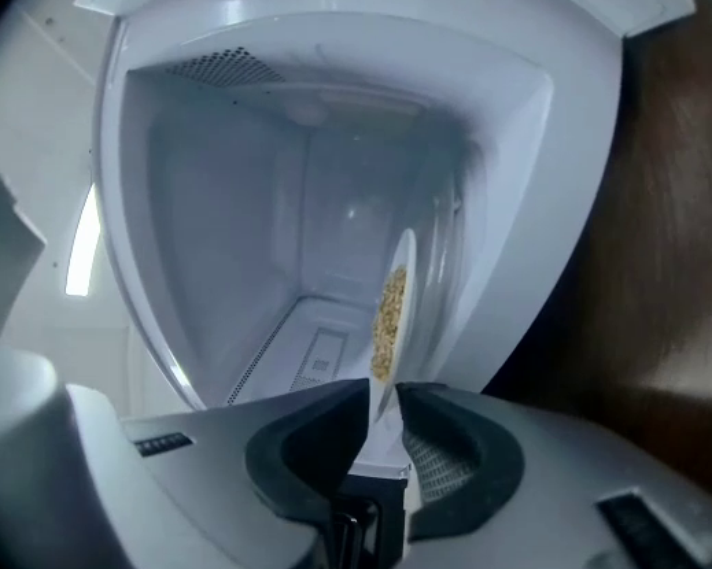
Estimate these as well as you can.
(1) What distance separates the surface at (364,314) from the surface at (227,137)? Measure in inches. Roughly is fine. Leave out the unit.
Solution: 13
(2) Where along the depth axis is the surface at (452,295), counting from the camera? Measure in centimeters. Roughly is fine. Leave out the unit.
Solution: 9
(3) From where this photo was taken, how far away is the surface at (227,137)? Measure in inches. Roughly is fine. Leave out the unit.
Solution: 5
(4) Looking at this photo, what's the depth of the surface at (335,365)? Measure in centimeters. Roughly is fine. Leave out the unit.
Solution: 30
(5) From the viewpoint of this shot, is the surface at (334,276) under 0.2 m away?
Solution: no
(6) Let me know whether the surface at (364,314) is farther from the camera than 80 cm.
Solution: no
